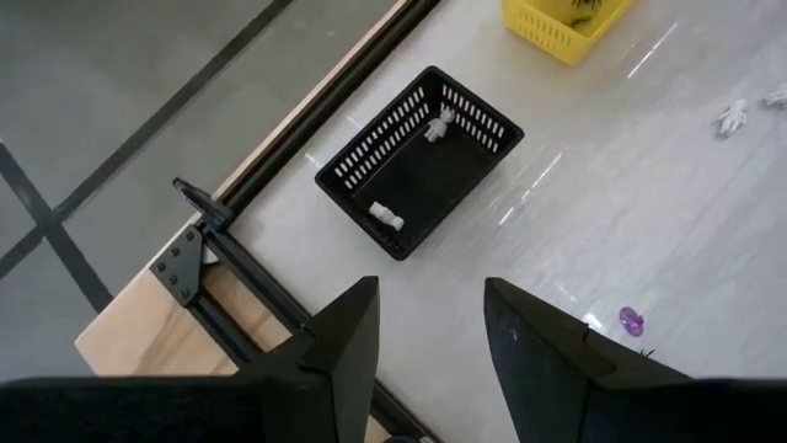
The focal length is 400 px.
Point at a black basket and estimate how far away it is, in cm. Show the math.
Position in the image: (400, 171)
Edges: (377, 117), (461, 198)
Span in pixels = sqrt((461 - 377)^2 + (198 - 117)^2) = 117 px
Actual span ≈ 11.0 cm
Depth = focal length * actual span / span in pixels = 400 * 11.0 / 117 = 37.6 cm
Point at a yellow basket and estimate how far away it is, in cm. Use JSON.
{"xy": [539, 19], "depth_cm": 37.6}
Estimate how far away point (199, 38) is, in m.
1.713
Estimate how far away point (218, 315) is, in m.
0.378
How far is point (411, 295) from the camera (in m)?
0.372
